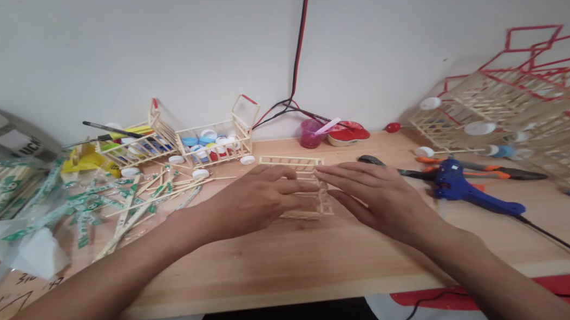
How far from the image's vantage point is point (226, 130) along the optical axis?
38.3 cm

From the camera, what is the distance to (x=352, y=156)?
43.4 cm

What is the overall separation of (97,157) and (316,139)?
476 mm

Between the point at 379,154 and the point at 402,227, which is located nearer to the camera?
the point at 402,227

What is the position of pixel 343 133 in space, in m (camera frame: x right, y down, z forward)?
(0.140, -0.088, 0.473)

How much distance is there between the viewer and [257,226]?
0.17 metres

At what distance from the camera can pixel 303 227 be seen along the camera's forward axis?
0.28 meters

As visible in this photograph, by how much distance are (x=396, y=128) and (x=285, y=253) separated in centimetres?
46.0

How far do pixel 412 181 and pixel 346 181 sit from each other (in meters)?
0.23

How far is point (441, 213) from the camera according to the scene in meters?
0.33

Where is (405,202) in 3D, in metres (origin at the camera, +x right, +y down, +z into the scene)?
(0.122, 0.059, 0.205)

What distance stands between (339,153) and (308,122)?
123 mm

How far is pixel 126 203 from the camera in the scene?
262mm

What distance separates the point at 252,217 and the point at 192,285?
0.17 m

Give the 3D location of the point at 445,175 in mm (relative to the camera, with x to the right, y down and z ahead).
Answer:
(275, 37, 362)

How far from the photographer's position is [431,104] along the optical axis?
41.4cm

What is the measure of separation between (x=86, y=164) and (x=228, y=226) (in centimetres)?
36.3

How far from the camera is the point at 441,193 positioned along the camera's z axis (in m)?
0.35

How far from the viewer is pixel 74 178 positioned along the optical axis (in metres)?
0.27
